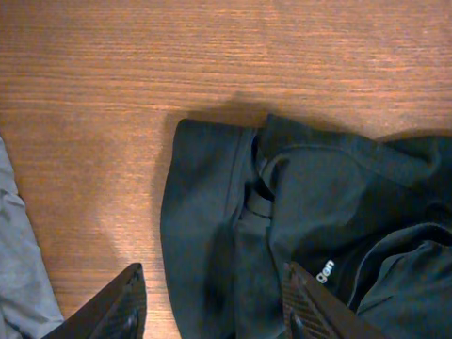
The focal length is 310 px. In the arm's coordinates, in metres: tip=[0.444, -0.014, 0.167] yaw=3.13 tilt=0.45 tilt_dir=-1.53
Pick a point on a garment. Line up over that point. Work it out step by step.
Garment: pixel (388, 215)
Where the gripper would land: (220, 208)
Gap right in the image ≈ 0.143 m
Gap up in the image ≈ -0.005 m
Image right, in the arm's axes = (cos(yaw), sin(yaw)) = (cos(3.13), sin(3.13)) = (-1.000, 0.012)
Image up, in the arm's axes = (-sin(yaw), cos(yaw)) = (-0.012, -1.000)
Move = gap right × image right + gap up × image up = 0.143 × (-1.000, 0.012) + (-0.005) × (-0.012, -1.000) = (-0.143, 0.007) m
Goal = tip + move = (0.444, -0.014) + (-0.143, 0.007) = (0.301, -0.007) m
Distance to move = √((-0.143)² + 0.007²) = 0.143 m
Lined up before moving (within 0.02 m)? 0.143 ≥ 0.02, so no
